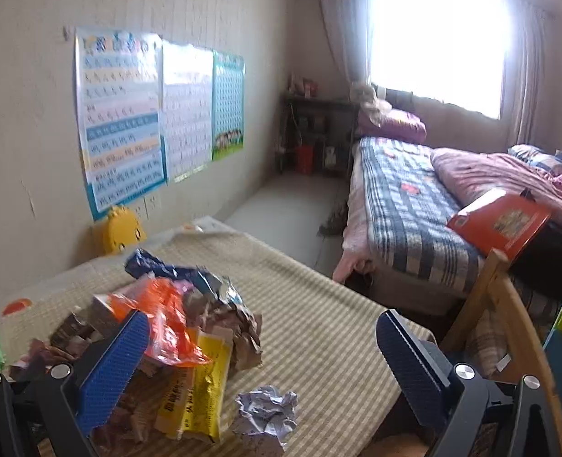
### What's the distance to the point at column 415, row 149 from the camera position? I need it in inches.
65.7 inches

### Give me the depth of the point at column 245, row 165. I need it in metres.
1.820 metres

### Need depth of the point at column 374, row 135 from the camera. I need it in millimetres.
2037 millimetres

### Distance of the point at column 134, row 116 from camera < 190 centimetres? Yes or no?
Yes

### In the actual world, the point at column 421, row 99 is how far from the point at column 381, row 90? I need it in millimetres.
399 millimetres

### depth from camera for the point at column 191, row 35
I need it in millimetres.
940 millimetres

